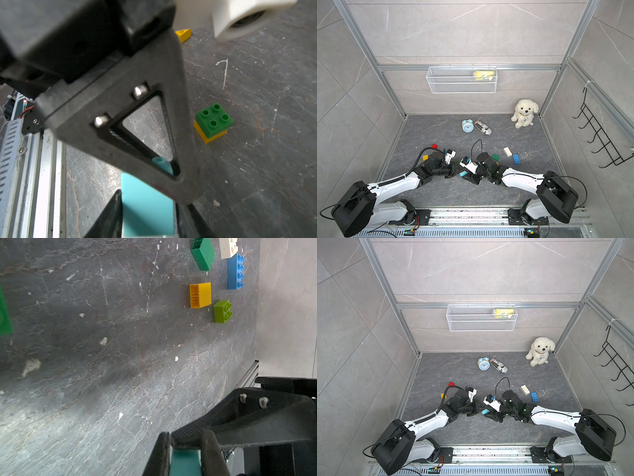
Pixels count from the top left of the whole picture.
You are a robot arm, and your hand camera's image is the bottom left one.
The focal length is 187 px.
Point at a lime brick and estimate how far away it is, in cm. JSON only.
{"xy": [222, 311], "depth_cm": 32.9}
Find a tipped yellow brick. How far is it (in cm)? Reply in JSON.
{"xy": [199, 295], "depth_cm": 26.1}
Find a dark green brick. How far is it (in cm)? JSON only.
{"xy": [203, 250], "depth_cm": 25.8}
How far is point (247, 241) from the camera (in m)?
0.465
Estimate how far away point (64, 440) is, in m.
0.139
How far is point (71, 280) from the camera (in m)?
0.134
